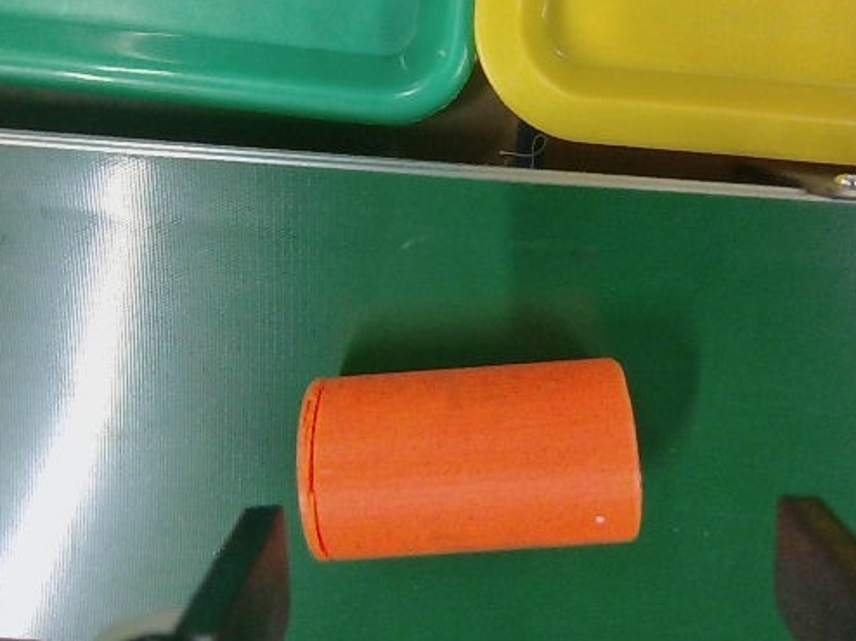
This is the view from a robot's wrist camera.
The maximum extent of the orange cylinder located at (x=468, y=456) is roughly 81 mm.
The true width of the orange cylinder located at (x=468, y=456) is 44 mm.
